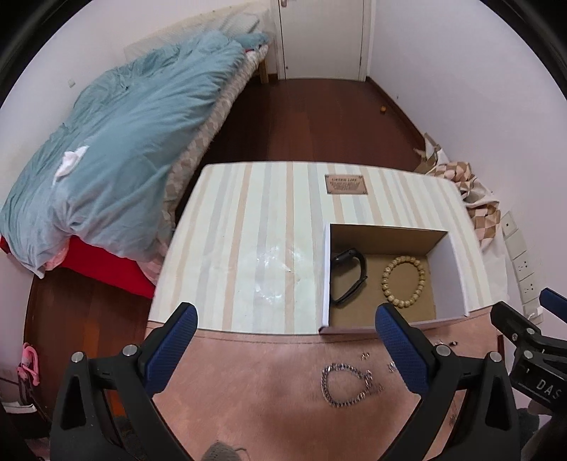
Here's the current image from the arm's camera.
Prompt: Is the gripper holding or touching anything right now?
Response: No, the gripper's jaws are open and nothing is held between them.

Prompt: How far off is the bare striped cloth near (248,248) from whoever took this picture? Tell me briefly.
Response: 0.324 m from the camera.

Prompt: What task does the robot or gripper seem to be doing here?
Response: Sorting jewelry into a box

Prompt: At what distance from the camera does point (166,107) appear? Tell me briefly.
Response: About 0.388 m.

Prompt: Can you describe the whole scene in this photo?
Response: A camera looks down on a table in a bedroom, with a striped covering on part of it and an open box holding a black band and a beaded loop. More small jewelry-like items lie on the brownish surface near the open black gripper. Behind the table are a dark wooden floor, a bed with rumpled blue bedding and a white door.

